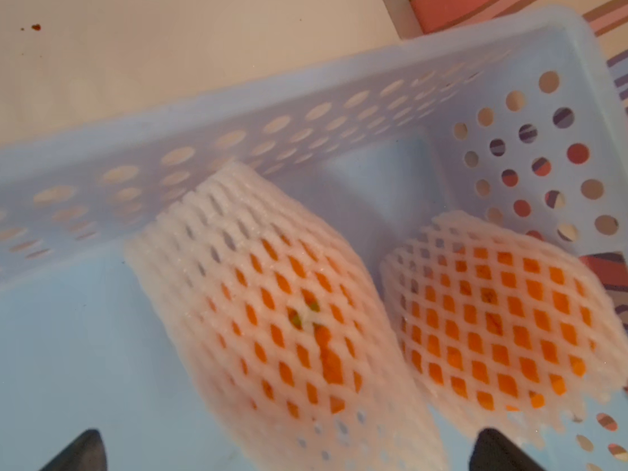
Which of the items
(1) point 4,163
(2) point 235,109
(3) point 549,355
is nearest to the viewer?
(1) point 4,163

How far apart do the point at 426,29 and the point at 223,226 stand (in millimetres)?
220

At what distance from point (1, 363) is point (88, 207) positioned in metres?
0.072

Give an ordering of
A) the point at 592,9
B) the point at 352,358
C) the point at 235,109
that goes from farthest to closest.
the point at 592,9 > the point at 352,358 > the point at 235,109

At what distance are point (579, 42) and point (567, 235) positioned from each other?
0.075 metres

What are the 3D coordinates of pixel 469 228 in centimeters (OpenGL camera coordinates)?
(6.7, 0.3, -17.0)

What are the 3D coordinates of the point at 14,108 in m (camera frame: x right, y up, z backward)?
(-0.115, 0.046, -0.138)

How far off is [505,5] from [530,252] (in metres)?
0.144

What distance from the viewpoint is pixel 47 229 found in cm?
10.1

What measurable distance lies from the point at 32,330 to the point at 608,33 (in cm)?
27.5

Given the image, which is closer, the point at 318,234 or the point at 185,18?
the point at 318,234

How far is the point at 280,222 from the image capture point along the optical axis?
0.114 m

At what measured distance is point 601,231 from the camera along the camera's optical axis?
16.7 cm

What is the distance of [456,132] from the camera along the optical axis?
0.661 ft

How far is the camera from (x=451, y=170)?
0.212 meters

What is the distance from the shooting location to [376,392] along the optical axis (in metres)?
0.116

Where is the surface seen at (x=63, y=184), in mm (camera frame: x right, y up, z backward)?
(-55, 10, -79)

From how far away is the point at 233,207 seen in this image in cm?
11.0

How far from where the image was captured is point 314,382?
0.107 metres

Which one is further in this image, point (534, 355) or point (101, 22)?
point (101, 22)

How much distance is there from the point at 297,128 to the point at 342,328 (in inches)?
2.36

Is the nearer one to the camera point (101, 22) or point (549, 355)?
point (549, 355)

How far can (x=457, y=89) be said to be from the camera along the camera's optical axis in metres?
0.179
